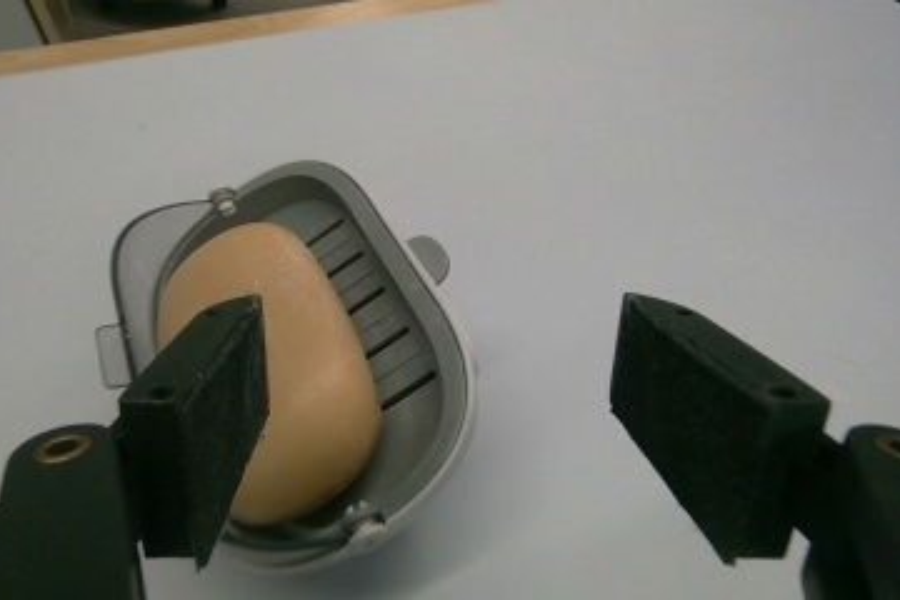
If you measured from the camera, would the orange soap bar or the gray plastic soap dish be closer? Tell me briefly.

The orange soap bar, it seems.

